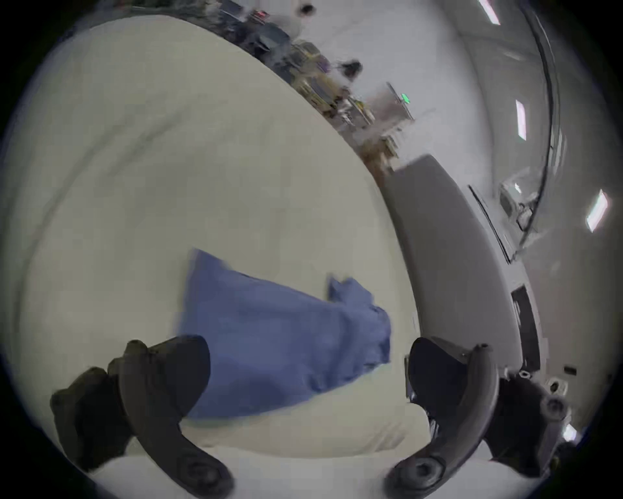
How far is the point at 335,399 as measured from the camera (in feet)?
0.756

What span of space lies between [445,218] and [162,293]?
1190 millimetres

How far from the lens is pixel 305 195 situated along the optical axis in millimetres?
394

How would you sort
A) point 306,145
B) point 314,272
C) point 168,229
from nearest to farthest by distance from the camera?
point 168,229
point 314,272
point 306,145

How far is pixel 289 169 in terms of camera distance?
15.20 inches

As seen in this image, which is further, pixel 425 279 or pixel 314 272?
pixel 425 279

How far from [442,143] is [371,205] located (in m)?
7.360

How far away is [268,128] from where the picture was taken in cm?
39.0

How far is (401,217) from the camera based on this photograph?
1.097 metres

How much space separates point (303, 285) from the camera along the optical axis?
0.279 m

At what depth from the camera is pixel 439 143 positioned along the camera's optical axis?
509.6 centimetres

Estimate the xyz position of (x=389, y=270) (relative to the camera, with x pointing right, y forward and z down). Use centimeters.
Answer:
(29.4, 66.0, 7.7)

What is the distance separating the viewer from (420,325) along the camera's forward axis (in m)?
0.771

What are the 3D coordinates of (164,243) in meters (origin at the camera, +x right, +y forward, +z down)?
(-0.147, 0.147, -0.007)

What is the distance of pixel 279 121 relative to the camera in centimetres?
45.7

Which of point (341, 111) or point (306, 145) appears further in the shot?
point (341, 111)

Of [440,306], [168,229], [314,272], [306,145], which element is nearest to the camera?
[168,229]

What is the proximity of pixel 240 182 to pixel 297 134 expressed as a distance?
1.224ft

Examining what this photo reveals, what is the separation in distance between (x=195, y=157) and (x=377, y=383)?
55.0 cm

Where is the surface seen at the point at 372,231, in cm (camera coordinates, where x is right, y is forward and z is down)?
(23.1, 67.9, -7.3)

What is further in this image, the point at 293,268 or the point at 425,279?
the point at 425,279

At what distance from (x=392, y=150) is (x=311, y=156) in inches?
238.84

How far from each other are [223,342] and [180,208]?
0.153m
